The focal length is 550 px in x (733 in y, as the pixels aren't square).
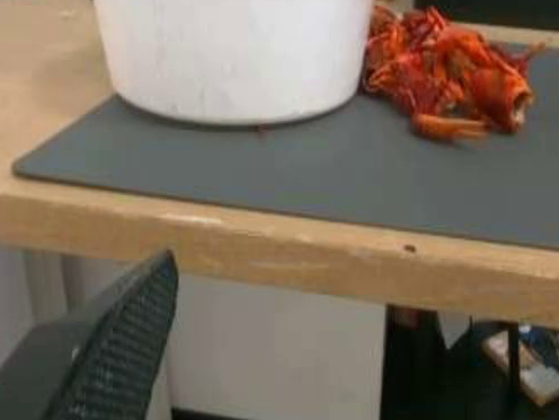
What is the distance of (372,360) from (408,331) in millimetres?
229

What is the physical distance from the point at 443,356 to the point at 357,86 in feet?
3.25

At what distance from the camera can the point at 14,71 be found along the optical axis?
45.6cm

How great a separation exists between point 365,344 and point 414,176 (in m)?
0.81

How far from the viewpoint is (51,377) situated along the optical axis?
0.272ft

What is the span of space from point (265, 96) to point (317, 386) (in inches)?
33.86

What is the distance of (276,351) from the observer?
1138 millimetres

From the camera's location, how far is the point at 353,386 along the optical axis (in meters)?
1.12

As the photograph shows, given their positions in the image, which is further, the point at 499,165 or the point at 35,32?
the point at 35,32

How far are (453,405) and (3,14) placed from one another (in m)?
1.01

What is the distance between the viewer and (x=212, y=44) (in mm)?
333

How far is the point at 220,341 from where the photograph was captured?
1163 mm

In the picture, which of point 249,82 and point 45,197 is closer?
point 45,197

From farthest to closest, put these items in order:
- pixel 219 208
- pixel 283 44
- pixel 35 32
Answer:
pixel 35 32, pixel 283 44, pixel 219 208

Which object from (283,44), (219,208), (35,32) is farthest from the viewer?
(35,32)

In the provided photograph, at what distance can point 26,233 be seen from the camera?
0.29 metres

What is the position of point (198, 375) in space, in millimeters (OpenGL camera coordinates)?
(-166, -264, -1207)

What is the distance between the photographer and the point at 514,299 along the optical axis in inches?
9.52

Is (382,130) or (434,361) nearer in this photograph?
(382,130)

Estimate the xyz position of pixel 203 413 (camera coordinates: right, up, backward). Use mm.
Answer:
(-160, -333, -1232)

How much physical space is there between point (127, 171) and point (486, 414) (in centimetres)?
106.7

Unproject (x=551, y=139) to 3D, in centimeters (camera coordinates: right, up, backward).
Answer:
(18.9, 3.7, -35.8)

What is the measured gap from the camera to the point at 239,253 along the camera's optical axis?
0.876 ft
